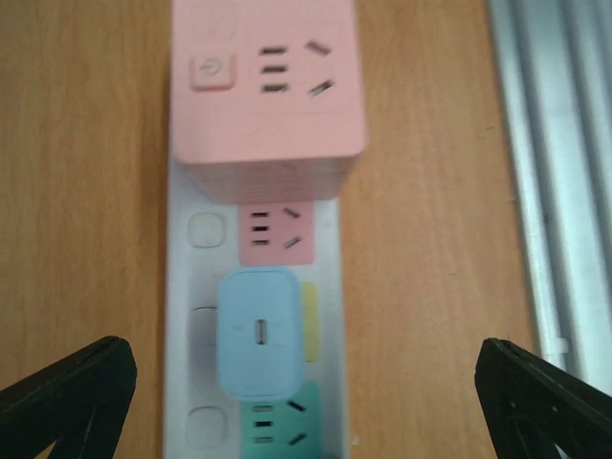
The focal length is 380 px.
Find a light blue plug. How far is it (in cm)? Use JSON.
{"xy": [260, 339], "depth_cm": 12.0}
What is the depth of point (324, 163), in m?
0.119
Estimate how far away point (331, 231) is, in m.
0.170
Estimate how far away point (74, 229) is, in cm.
19.8
